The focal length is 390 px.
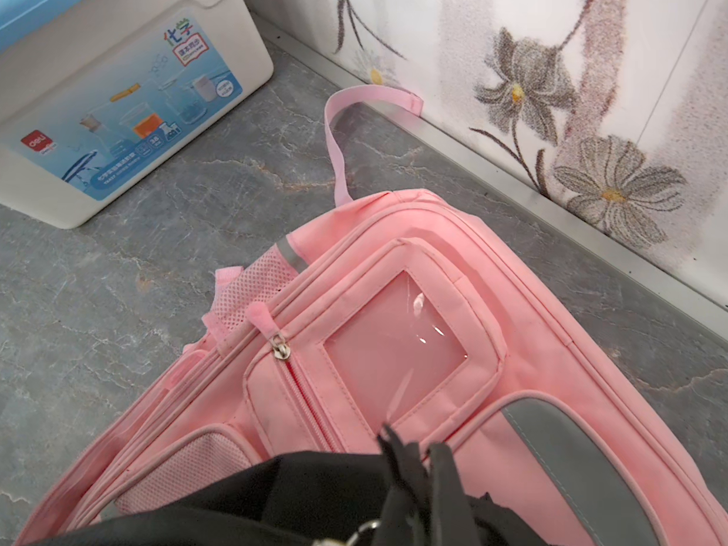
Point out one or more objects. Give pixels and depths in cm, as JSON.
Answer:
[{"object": "pink backpack", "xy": [400, 326], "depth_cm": 25.9}]

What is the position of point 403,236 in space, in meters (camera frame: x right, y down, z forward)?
(0.030, -0.025, 0.272)

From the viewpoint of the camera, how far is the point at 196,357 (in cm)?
30.9

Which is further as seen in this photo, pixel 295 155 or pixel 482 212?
pixel 295 155

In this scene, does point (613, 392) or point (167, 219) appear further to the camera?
point (167, 219)

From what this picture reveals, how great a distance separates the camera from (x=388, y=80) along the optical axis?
0.421m

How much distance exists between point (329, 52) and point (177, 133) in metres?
0.193

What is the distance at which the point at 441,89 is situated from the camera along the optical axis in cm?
36.0

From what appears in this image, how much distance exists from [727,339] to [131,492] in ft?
1.331

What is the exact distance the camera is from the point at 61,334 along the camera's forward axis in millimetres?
427

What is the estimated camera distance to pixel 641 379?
25.8cm

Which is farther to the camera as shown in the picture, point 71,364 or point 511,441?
point 71,364

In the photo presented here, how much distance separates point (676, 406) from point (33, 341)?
1.812 ft

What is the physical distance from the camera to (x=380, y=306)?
10.52 inches

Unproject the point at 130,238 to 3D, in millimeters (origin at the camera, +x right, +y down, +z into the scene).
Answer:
(-236, -36, 449)

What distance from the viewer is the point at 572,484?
0.203 m

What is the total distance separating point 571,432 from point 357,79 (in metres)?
0.404

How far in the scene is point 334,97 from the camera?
40.7 centimetres
